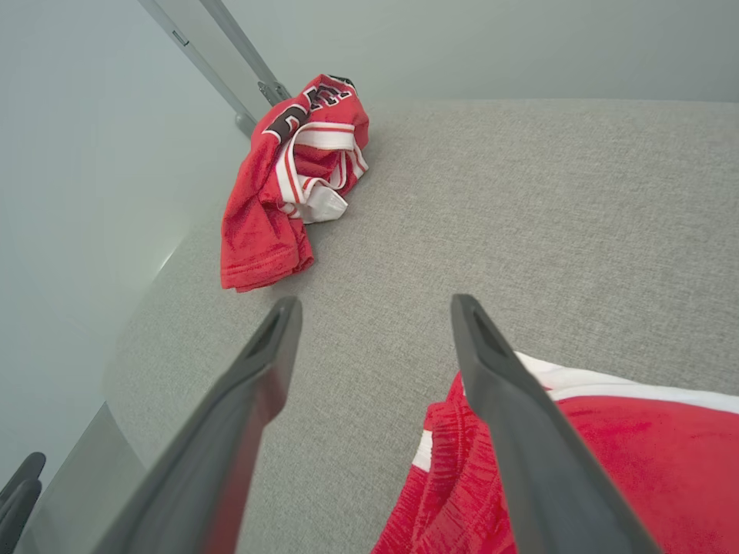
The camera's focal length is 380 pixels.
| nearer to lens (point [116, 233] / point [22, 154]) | point [22, 154] |
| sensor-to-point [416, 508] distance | 20 centimetres |
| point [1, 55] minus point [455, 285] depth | 23 centimetres |
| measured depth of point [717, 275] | 19 centimetres |
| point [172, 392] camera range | 34 centimetres |
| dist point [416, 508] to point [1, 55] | 75 centimetres |
